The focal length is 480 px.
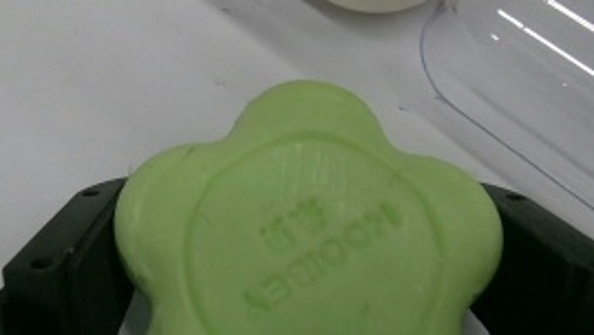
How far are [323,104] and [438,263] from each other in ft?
0.089

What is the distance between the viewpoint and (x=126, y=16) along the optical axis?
0.126 meters

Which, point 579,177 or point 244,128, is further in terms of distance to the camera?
point 579,177

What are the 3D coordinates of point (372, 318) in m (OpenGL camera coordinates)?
(0.009, -0.019, -0.061)

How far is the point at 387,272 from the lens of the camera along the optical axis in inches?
2.49

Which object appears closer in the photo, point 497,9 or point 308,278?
point 308,278

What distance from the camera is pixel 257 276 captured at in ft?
0.203

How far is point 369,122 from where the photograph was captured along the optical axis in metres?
0.073

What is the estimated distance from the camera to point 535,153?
122mm

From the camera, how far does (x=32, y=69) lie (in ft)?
0.387

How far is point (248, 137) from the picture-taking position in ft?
0.226

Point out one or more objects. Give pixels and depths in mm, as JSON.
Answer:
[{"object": "green soap bar", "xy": [305, 269], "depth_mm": 62}]

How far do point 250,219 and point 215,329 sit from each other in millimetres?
20

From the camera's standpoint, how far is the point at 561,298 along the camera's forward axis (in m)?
0.071

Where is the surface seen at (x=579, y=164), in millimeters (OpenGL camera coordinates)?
(68, 1, -122)

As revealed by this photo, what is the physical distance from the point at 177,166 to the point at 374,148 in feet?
0.092

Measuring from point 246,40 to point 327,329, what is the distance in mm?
87
